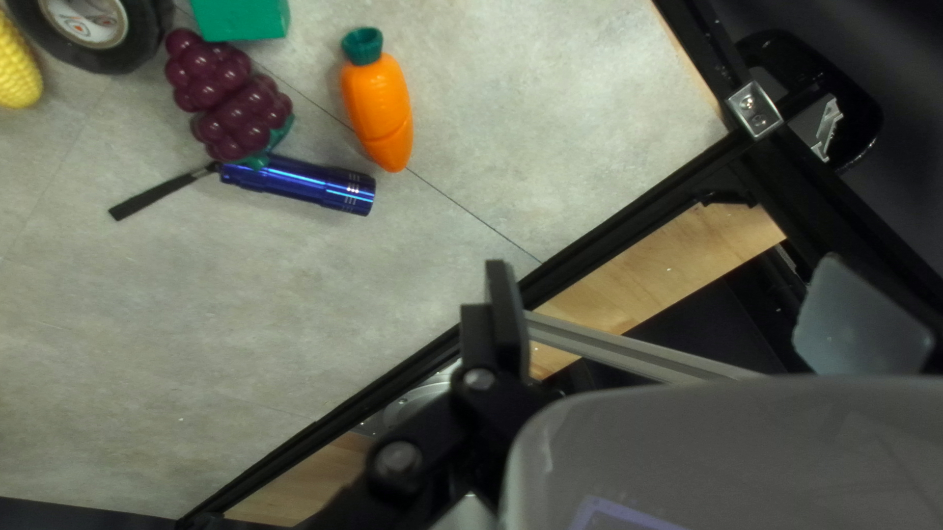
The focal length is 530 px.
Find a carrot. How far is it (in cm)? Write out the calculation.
Pixel: (374, 91)
Endpoints: (358, 28), (394, 172)
Apparent size = sqrt((394 - 358)^2 + (172 - 28)^2) = 148 px
True size ≈ 7.9 cm
Depth = focal length * true size / apparent size = 530 * 7.9 / 148 = 28.3 cm
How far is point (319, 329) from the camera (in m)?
0.444
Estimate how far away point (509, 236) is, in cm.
39.7
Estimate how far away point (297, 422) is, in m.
0.550
